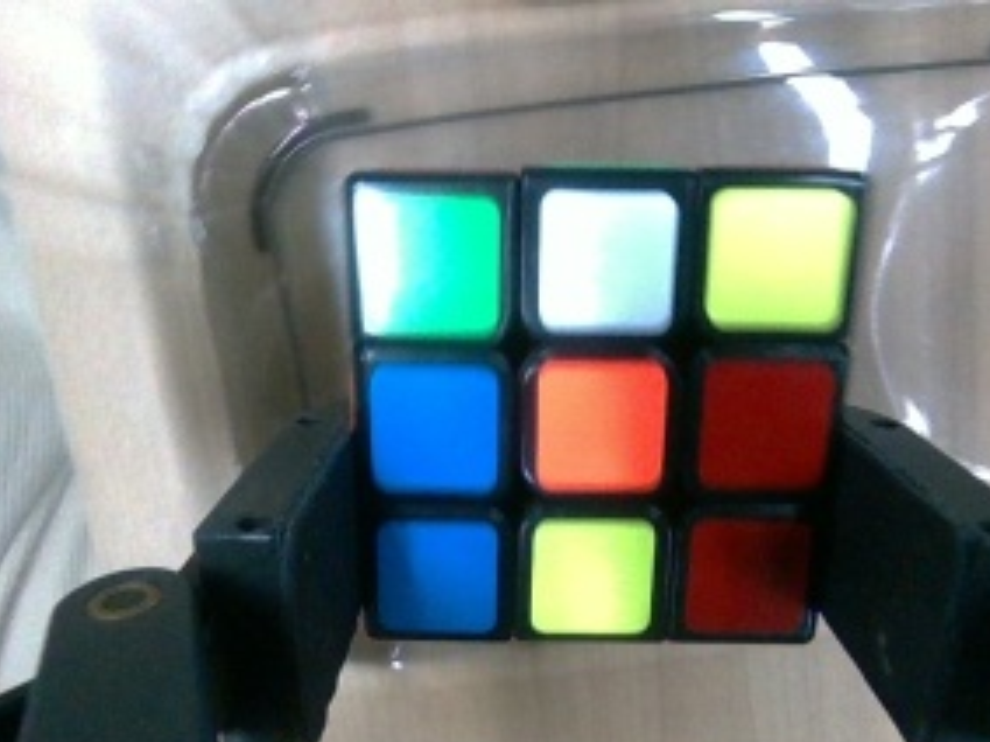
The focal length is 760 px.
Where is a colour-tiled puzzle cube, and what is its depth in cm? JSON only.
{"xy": [599, 306], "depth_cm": 8.6}
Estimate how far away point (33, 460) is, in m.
0.178
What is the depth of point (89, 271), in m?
0.146
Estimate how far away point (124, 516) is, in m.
0.156
